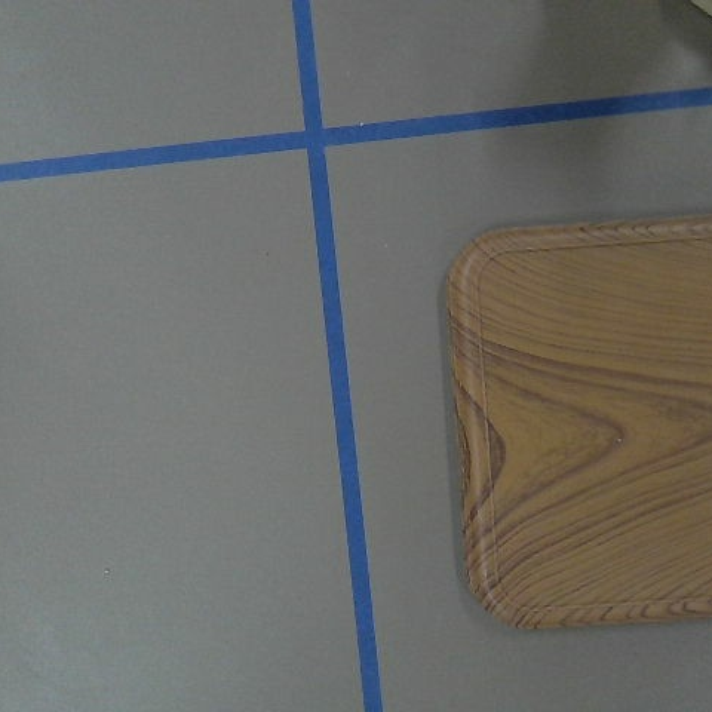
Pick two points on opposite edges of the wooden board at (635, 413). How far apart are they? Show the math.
Real size ≈ 21.3 cm
Edges: (622, 222), (649, 619)
Apparent size = √((649 − 622)² + (619 − 222)²) = 398 px
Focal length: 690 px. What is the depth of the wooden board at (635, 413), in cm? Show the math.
Depth = focal length × real size ÷ apparent size = 690 × 21.3 ÷ 398 = 36.9 cm
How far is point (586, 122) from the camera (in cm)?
38.3
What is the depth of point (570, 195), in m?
0.383
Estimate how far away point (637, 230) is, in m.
0.370
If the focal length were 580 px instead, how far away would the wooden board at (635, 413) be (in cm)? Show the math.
Depth = focal length × real size ÷ apparent size = 580 × 21.3 ÷ 398 = 31.0 cm
